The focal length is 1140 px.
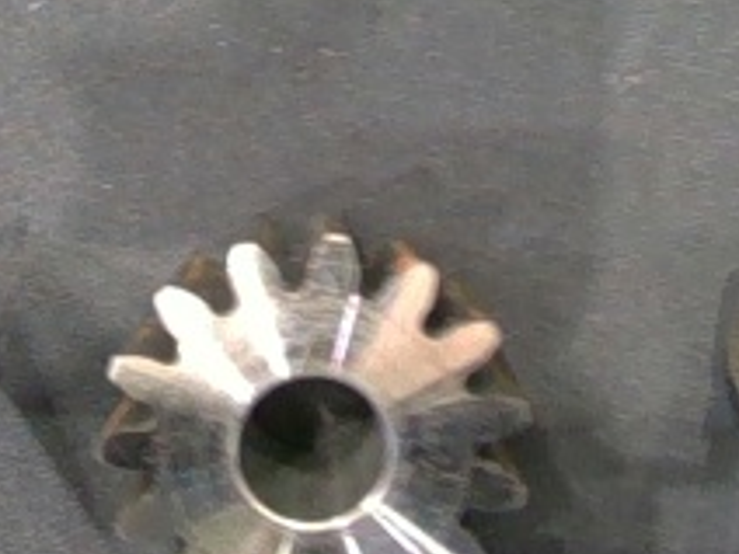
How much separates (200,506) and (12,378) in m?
0.034

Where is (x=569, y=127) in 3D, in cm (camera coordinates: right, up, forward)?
(2.2, 1.7, 13.3)

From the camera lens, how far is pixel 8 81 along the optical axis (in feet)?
0.417

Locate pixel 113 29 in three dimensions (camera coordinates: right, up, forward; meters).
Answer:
(-0.029, 0.028, 0.127)

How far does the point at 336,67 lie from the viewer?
0.130 m

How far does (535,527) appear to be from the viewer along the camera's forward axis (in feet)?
0.458

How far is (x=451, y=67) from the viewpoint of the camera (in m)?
0.131

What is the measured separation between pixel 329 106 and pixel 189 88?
1.6 centimetres

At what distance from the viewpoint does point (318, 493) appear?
11.3cm

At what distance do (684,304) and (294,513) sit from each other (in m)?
0.054

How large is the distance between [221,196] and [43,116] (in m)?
0.022

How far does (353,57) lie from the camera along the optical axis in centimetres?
13.0

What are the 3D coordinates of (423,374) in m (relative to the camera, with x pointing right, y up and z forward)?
(0.005, -0.010, 0.113)

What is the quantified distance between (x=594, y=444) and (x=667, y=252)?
24 mm

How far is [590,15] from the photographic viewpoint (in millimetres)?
131

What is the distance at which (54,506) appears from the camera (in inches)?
5.32

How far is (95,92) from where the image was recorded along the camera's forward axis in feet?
0.420
